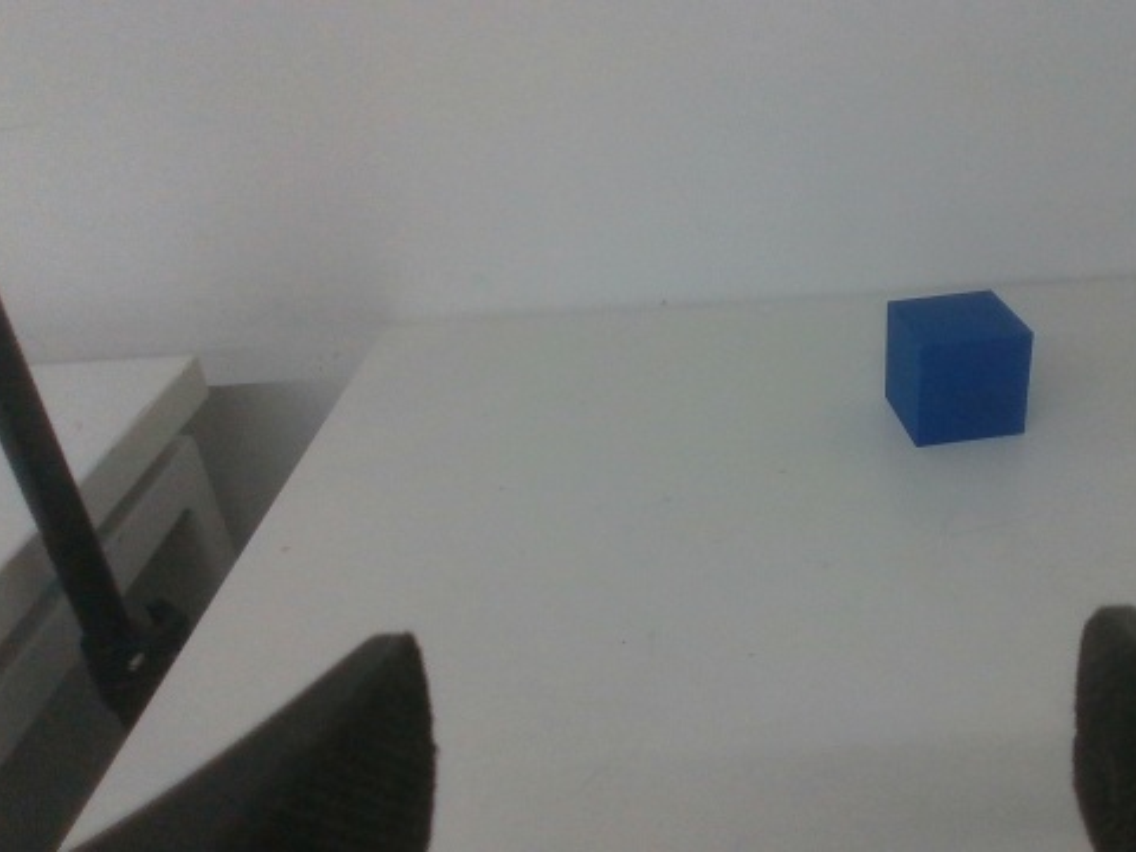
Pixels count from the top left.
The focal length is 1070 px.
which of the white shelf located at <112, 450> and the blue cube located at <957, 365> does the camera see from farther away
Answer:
My answer is the white shelf.
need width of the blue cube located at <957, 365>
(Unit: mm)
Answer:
Roughly 64 mm.
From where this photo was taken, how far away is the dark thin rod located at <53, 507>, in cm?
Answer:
45.0 cm, roughly.
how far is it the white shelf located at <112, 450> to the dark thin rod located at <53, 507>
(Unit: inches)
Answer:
Approximately 3.6 in.
